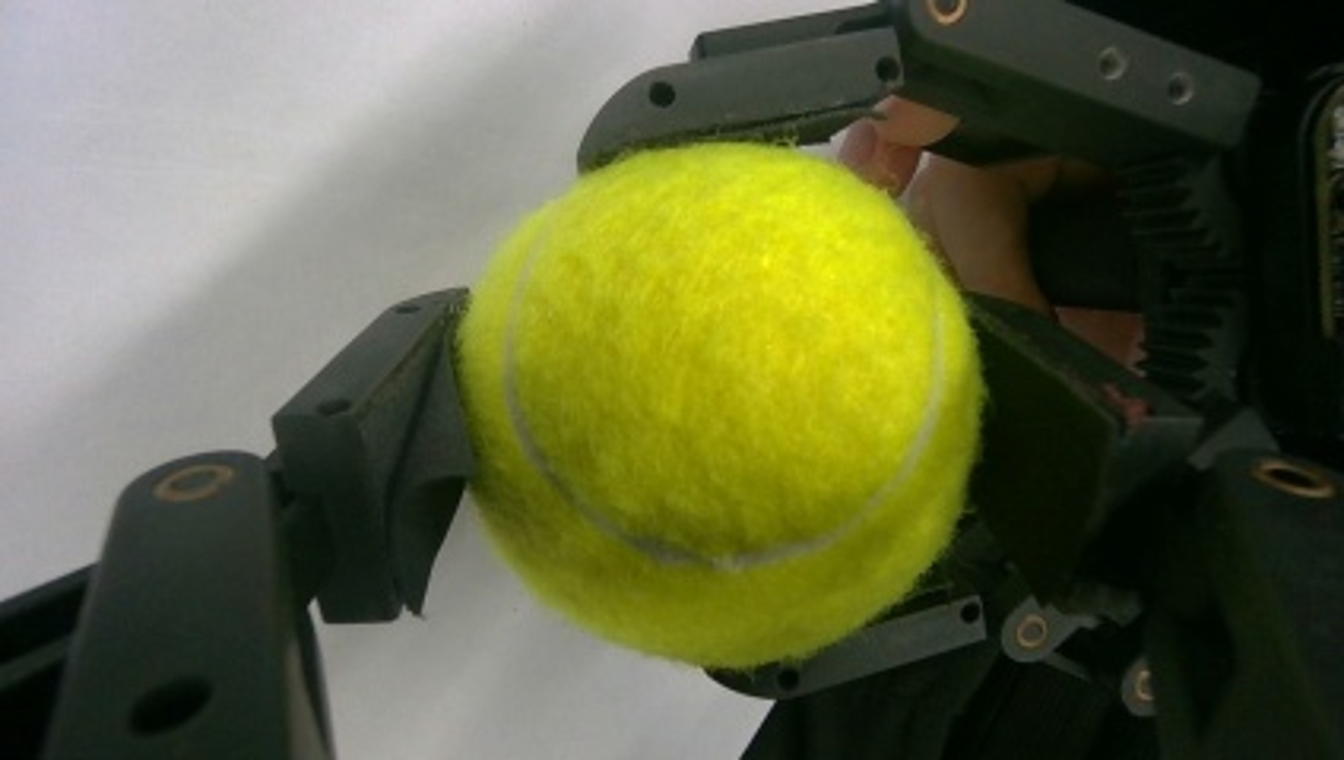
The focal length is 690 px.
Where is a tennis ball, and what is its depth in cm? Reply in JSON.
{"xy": [721, 368], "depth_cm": 7.0}
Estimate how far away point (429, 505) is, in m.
0.087
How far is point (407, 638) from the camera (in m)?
0.153
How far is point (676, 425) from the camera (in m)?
0.071
